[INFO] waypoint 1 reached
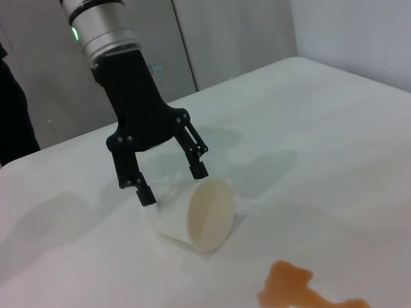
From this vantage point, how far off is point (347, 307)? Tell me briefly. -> 13.3 inches from the camera.
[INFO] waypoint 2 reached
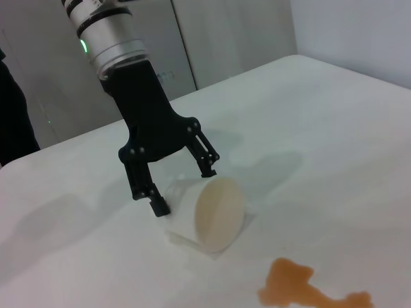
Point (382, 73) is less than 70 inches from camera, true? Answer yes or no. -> Yes.
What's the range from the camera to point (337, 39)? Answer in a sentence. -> The depth is 29.6 inches.
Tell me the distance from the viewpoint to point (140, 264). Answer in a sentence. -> The camera is 17.2 inches from point (140, 264).
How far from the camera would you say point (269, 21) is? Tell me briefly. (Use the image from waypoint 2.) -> 39.6 inches from the camera.
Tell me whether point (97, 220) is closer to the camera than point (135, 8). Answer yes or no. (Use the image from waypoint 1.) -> Yes.
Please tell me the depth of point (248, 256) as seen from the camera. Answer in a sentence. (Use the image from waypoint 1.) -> The camera is 16.2 inches from point (248, 256).
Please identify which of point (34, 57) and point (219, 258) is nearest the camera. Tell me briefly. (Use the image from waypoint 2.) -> point (219, 258)
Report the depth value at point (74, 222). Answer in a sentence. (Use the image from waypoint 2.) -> I'd say 21.0 inches.
